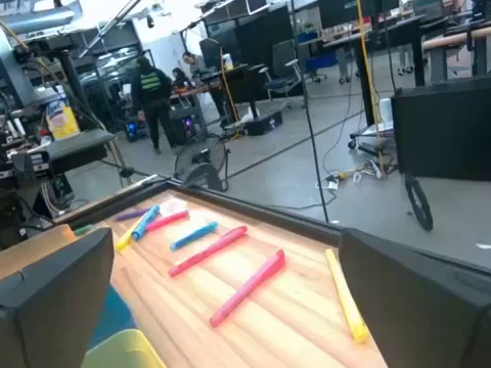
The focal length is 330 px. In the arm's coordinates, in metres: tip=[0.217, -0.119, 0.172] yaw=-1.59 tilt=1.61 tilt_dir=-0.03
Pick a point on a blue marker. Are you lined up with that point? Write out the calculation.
Blue marker: at (198, 233)
Spot straight below the gripper: below the image
Error right in the image ≈ -0.062 m
Error up in the image ≈ 0.393 m
Image right, in the arm's axes = (cos(yaw), sin(yaw)) = (cos(-1.59), sin(-1.59)) = (-0.019, -1.000)
Image up, in the arm's axes = (-sin(yaw), cos(yaw)) = (1.000, -0.019)
Move = error right × image right + error up × image up = -0.062 × (-0.019, -1.000) + 0.393 × (1.000, -0.019) = (0.394, 0.055) m
Target = tip + move = (0.217, -0.119) + (0.394, 0.055) = (0.611, -0.064) m
Distance to move = √(0.394² + 0.055²) = 0.398 m
Lined up (within 0.02 m)? 0.398 ≥ 0.02, so no
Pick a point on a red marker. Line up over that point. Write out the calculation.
Red marker: at (274, 264)
Spot straight below the gripper: below the image
Error right in the image ≈ 0.034 m
Error up in the image ≈ 0.257 m
Image right, in the arm's axes = (cos(yaw), sin(yaw)) = (cos(-1.59), sin(-1.59)) = (-0.019, -1.000)
Image up, in the arm's axes = (-sin(yaw), cos(yaw)) = (1.000, -0.019)
Move = error right × image right + error up × image up = 0.034 × (-0.019, -1.000) + 0.257 × (1.000, -0.019) = (0.256, -0.039) m
Target = tip + move = (0.217, -0.119) + (0.256, -0.039) = (0.473, -0.158) m
Distance to move = √(0.256² + (-0.039)²) = 0.259 m
Lined up already (within 0.02 m)? 0.259 ≥ 0.02, so no
